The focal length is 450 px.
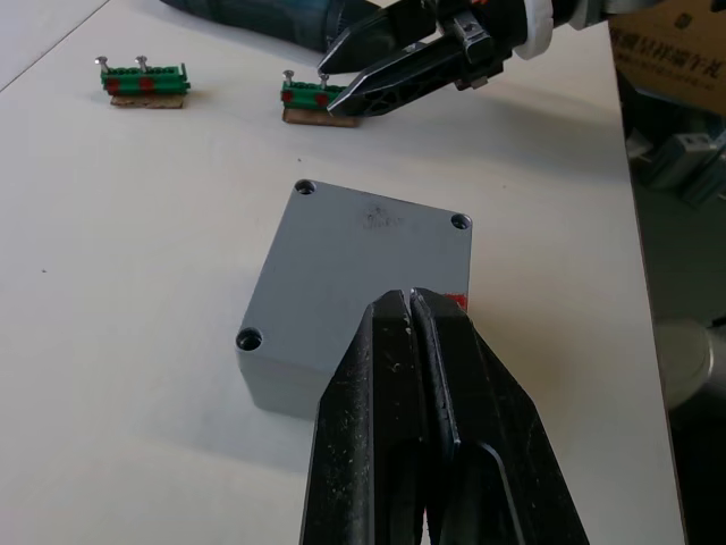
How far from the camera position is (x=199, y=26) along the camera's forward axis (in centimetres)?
31.2

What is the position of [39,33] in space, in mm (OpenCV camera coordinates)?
(-213, -157, 287)

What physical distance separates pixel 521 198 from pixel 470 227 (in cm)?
10.1

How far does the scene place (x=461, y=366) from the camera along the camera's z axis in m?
0.066

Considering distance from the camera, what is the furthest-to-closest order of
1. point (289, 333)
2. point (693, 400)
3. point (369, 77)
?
point (693, 400) → point (369, 77) → point (289, 333)

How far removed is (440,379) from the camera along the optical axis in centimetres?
6.5

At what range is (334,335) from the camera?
0.457ft

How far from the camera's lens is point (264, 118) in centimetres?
26.9

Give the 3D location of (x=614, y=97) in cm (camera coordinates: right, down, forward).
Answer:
(18.3, -12.9, 32.4)

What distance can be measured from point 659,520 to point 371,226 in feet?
0.509

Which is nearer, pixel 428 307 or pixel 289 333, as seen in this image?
pixel 428 307

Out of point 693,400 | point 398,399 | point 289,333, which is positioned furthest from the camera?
point 693,400

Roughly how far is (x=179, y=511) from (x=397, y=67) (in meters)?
0.221

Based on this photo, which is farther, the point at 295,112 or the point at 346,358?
the point at 295,112

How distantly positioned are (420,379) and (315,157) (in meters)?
0.207

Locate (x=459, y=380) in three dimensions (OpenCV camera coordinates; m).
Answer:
(0.014, 0.015, 0.064)

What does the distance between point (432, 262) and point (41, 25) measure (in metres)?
0.317

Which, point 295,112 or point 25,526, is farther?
point 295,112

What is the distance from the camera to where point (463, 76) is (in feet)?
0.760

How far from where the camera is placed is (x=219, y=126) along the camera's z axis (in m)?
0.261

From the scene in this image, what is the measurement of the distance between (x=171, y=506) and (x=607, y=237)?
24.5 centimetres

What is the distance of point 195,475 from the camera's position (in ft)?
0.526

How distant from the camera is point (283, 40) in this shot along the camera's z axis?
1.030ft
